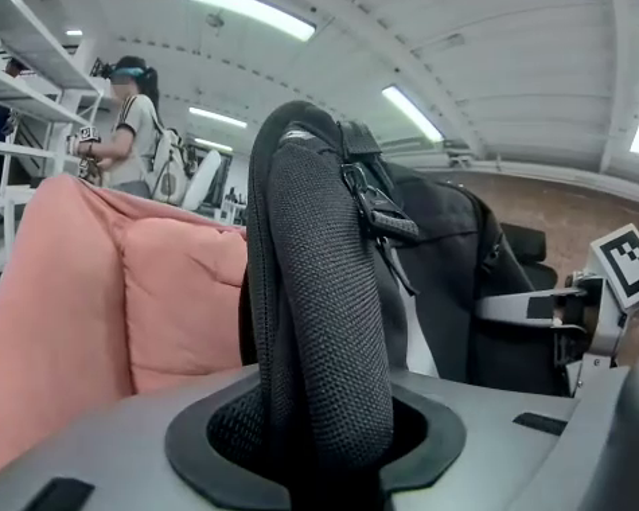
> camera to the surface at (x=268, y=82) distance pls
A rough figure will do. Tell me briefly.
The distance from the camera to the surface at (x=268, y=82) is 2.7 m.
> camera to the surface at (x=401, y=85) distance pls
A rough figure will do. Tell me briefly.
The distance from the camera to the surface at (x=401, y=85) is 2.1 m.
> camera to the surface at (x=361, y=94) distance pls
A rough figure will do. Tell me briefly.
The distance from the camera to the surface at (x=361, y=94) is 2.6 m.
